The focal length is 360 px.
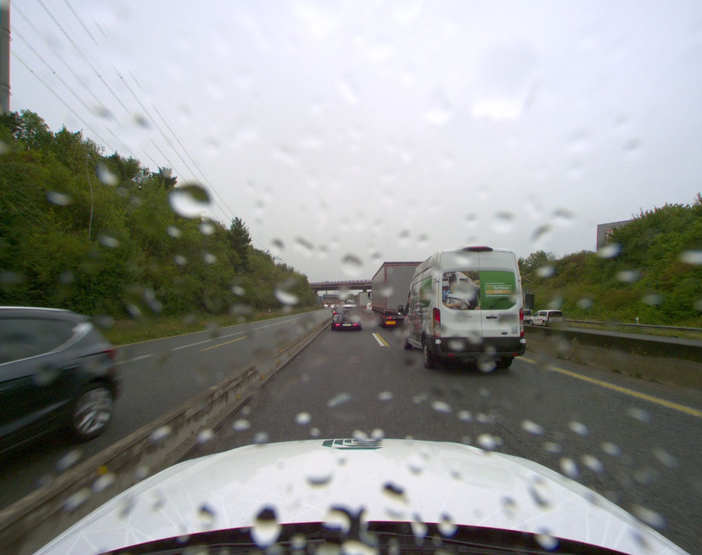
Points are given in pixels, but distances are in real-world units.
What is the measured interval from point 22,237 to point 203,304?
19.8 meters

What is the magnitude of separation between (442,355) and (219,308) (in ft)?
97.3

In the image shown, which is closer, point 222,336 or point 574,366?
point 574,366

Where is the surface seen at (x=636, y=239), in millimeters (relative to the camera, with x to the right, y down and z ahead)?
(36697, -4696, 47186)

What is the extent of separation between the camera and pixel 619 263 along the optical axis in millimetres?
47779

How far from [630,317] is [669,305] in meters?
3.31

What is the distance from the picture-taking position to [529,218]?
17.7 meters

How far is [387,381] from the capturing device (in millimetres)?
7011

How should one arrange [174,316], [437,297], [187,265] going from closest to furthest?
[437,297], [174,316], [187,265]

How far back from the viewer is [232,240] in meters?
54.1

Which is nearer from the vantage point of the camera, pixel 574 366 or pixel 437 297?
pixel 437 297

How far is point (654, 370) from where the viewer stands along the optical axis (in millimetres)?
7064

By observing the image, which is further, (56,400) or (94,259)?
(94,259)

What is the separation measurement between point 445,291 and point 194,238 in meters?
32.5

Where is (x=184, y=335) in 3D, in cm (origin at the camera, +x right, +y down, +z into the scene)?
(-877, 302, 1857)

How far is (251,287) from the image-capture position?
44.3 meters

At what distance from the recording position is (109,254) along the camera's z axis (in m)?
20.0

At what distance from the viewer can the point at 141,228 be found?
25588 mm

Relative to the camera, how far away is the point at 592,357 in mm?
8917

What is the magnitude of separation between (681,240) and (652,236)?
573cm

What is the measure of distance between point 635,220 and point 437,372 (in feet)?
181

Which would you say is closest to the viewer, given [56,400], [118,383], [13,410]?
[13,410]

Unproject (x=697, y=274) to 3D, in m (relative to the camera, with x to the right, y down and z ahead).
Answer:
(30.24, -0.14, 31.89)
